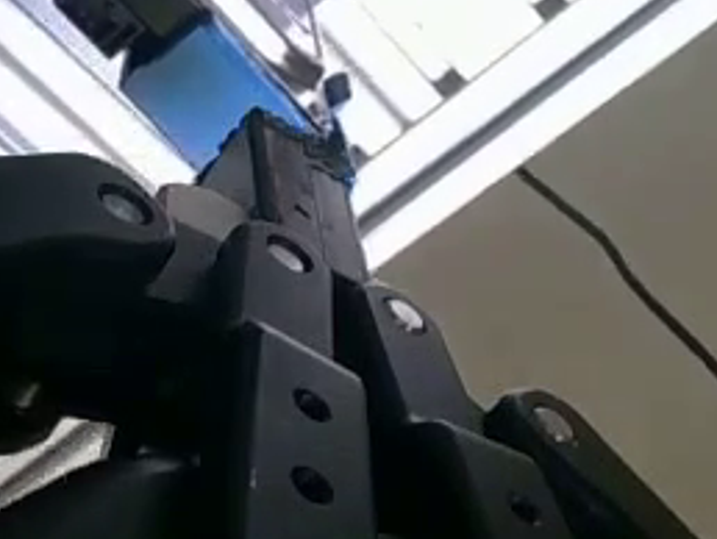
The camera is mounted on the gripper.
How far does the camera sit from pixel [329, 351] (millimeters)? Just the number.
110
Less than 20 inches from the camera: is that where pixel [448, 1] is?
yes
